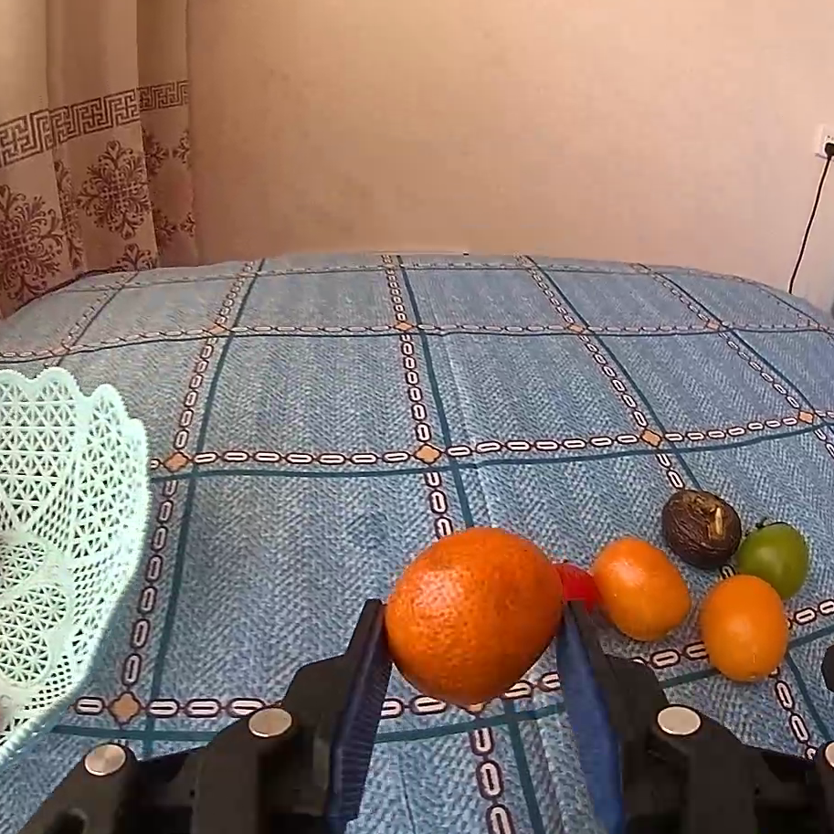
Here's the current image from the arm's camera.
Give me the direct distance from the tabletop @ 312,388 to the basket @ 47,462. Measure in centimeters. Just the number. 15.4
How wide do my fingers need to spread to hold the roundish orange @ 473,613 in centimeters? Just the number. 3.9
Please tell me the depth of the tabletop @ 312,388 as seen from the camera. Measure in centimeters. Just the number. 31.0
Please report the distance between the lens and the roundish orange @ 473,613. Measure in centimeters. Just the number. 10.3
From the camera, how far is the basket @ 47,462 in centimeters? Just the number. 21.5
